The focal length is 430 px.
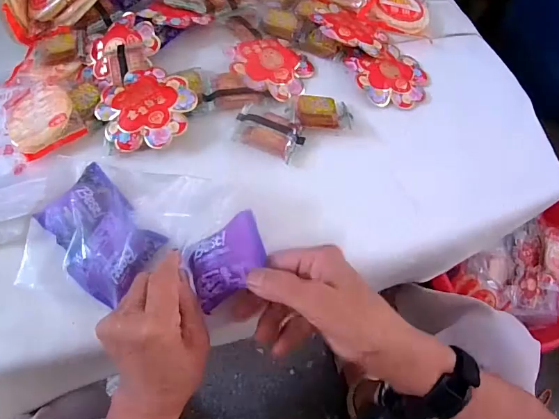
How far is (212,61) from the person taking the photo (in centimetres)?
45.1

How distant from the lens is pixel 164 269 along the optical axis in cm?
30.1

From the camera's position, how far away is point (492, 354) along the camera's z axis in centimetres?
35.9

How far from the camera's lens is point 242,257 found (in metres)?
0.325

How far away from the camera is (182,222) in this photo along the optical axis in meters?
0.359

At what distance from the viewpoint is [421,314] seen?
0.518 m

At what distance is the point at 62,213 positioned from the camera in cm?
34.7

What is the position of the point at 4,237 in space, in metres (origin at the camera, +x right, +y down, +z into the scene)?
(-0.258, 0.026, 0.344)

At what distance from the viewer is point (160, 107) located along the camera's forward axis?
1.298 ft

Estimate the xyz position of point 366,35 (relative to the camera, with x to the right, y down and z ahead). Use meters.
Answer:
(0.103, -0.203, 0.465)

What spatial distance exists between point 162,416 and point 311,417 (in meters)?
0.549

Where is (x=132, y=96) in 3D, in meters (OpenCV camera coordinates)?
(-0.144, -0.112, 0.395)

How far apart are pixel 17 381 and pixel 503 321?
0.474 m

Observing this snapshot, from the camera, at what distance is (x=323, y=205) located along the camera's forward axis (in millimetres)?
404
